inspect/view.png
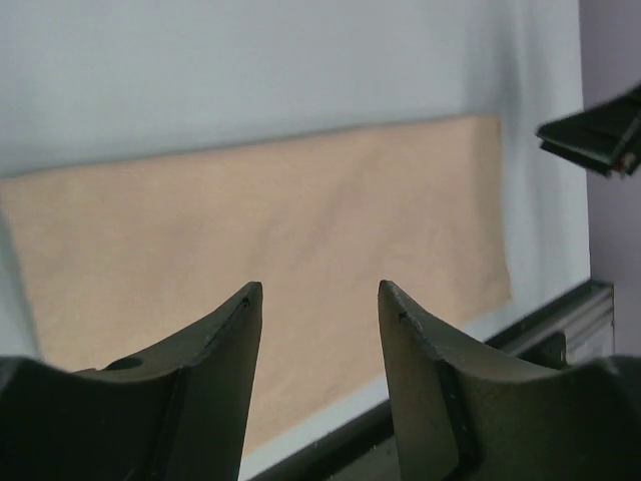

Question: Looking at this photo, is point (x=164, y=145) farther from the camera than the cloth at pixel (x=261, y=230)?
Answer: No

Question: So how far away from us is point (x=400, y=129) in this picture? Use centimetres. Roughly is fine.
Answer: 40

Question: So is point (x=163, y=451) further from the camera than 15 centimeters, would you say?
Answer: No

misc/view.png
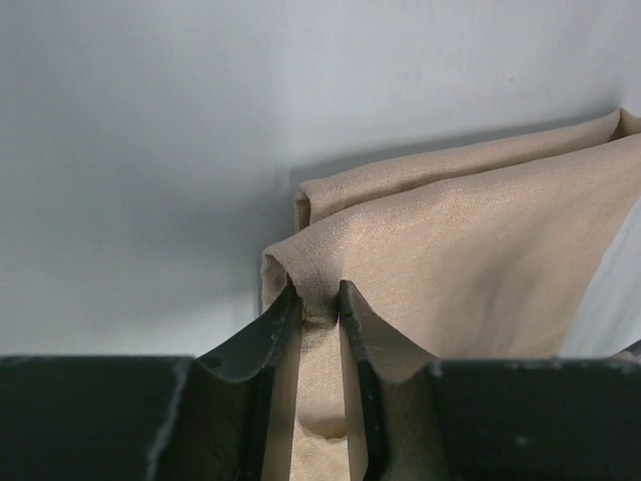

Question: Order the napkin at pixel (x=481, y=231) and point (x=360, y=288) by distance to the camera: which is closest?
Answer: point (x=360, y=288)

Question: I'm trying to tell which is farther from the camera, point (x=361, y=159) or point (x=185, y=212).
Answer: point (x=361, y=159)

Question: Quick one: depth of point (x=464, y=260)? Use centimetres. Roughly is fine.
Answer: 21

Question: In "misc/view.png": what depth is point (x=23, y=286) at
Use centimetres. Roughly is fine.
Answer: 11

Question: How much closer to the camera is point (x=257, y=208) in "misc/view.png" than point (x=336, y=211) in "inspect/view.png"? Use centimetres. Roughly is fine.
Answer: 22

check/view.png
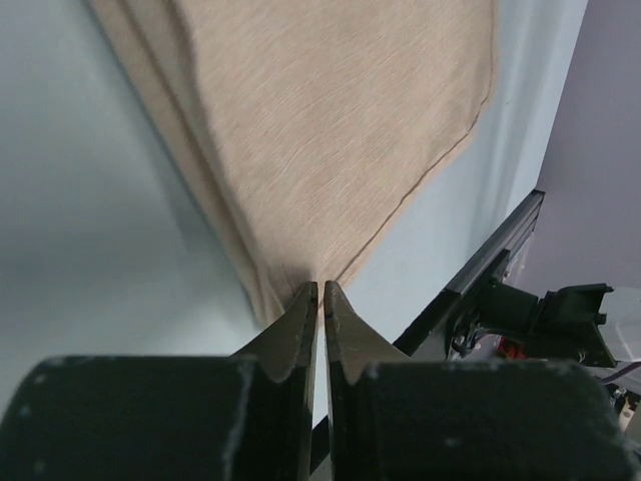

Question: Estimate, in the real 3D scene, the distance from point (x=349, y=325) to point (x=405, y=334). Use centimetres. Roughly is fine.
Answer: 29

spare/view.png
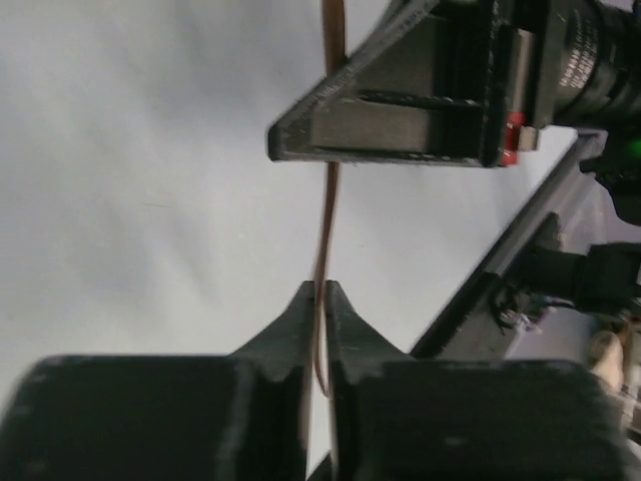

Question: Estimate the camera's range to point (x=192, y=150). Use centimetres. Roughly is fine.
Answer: 24

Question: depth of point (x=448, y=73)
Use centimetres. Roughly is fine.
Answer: 16

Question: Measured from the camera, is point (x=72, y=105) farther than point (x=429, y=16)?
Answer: Yes

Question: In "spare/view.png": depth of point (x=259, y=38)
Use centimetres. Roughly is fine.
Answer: 25

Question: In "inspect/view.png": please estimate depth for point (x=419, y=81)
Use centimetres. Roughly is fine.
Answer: 41

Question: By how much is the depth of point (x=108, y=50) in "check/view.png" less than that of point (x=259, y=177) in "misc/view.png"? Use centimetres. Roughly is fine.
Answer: 4

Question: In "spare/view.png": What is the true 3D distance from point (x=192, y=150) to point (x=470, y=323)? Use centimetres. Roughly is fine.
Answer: 37

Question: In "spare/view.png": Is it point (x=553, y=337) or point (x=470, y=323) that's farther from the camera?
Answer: point (x=553, y=337)

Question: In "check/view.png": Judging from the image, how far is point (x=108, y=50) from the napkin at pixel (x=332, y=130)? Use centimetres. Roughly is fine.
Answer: 9

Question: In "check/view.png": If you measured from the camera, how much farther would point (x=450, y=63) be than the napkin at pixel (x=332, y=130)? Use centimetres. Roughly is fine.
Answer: 7

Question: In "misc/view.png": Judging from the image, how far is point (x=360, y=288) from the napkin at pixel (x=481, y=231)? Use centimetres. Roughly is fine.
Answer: 8

